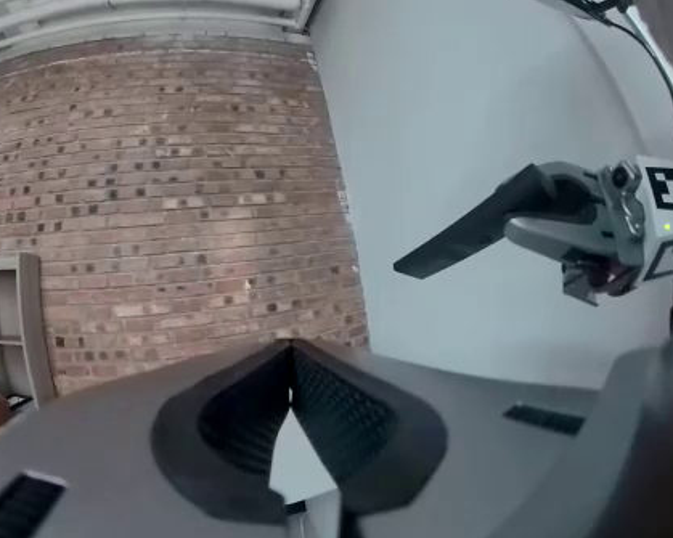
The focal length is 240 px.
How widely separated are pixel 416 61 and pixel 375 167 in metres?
0.438

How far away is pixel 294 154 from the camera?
105.0 centimetres

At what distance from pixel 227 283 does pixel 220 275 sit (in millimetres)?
41

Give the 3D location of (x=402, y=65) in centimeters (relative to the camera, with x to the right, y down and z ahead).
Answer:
(27.7, -71.6, 69.7)

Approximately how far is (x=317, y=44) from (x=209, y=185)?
3.753 ft

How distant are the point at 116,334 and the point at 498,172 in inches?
53.12

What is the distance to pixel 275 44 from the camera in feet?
3.361

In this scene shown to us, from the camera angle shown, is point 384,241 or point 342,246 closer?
point 384,241

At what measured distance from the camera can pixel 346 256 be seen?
45.43 inches

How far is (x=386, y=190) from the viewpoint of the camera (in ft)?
3.087

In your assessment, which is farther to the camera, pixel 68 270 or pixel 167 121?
pixel 167 121

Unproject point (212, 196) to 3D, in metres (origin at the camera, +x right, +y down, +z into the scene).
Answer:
(-0.504, -0.289, 0.876)

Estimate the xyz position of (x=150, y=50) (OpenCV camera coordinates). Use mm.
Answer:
(-928, -1114, 692)

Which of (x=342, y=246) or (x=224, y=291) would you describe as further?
(x=342, y=246)

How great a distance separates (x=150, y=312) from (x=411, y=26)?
4.708 feet

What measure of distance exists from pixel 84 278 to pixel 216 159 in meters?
0.743

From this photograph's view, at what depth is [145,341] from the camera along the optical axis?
751mm

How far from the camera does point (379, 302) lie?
109.4 centimetres

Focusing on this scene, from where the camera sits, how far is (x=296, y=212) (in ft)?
3.427

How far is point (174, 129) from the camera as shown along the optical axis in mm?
787

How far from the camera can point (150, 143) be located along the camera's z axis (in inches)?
29.17
